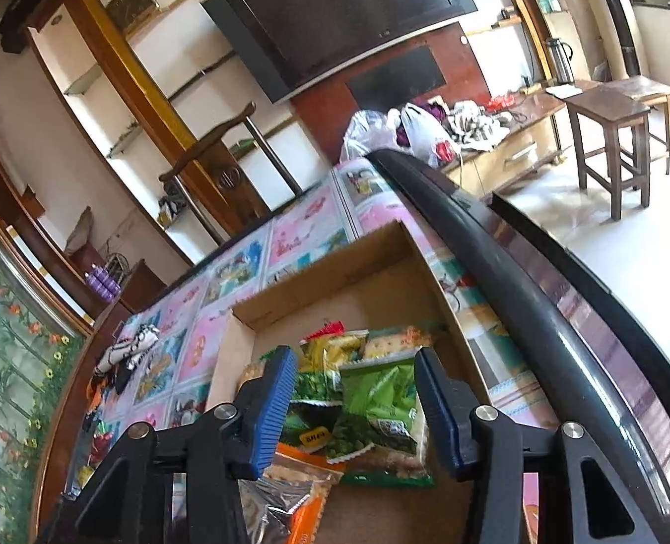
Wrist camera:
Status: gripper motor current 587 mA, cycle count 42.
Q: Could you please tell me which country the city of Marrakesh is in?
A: Morocco
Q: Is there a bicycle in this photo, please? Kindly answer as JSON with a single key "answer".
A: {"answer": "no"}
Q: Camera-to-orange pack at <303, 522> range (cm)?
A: 11.6 cm, roughly.
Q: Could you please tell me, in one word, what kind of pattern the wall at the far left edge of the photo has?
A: Floral
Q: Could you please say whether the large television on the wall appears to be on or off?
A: It appears off.
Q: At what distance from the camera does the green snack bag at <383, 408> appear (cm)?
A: About 13.3 cm from the camera.
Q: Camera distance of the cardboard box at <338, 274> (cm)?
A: It's roughly 29.4 cm from the lens.
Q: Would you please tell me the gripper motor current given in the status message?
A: The gripper motor current is 587 mA.
